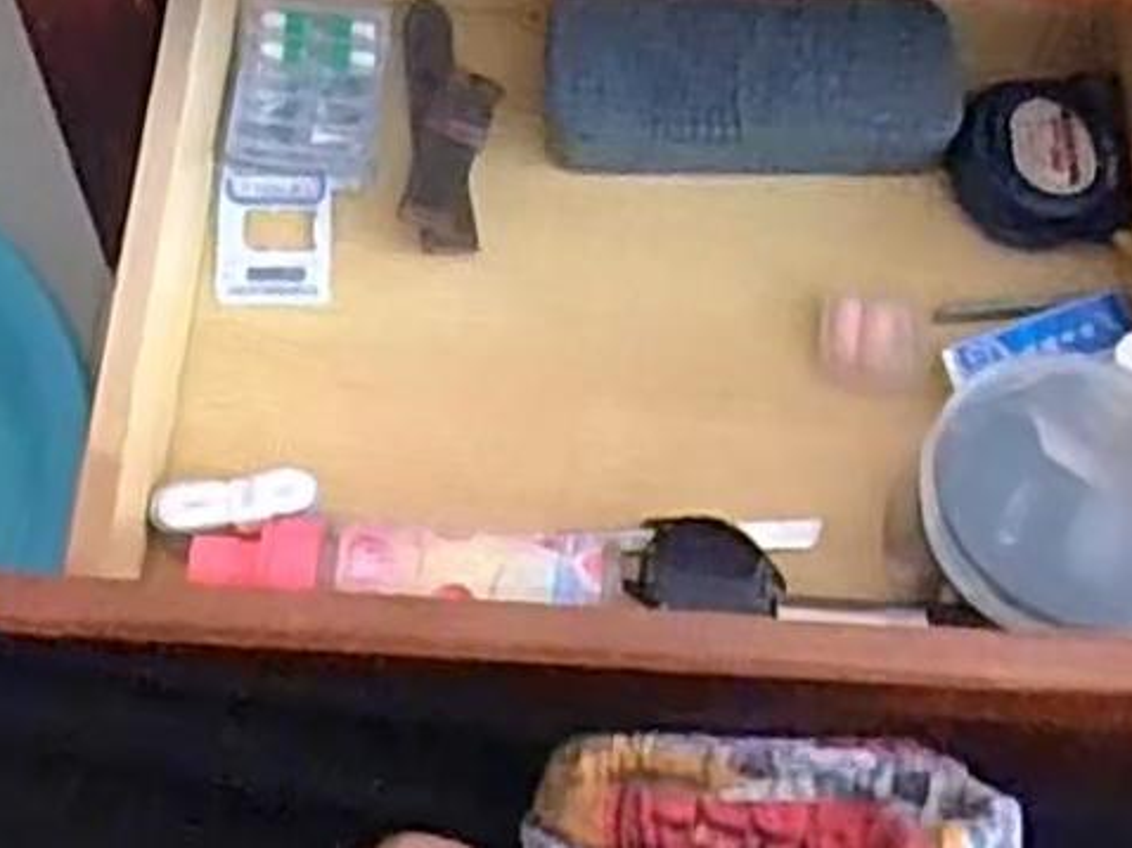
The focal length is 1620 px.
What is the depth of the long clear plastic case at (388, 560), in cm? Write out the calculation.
Opposite edges: (189, 549), (624, 569)
True span ≈ 14.3 cm
Span in the image = √((624 - 189)² + (569 - 549)²) = 435 px
Distance from the camera = focal length · true span / span in the image = 1620 · 14.3 / 435 = 53.3 cm
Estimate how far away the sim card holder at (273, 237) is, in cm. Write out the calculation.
Opposite edges: (271, 172), (271, 306)
True span ≈ 5.0 cm
Span in the image = 306 - 172 = 134 px
Distance from the camera = focal length · true span / span in the image = 1620 · 5.0 / 134 = 60.4 cm
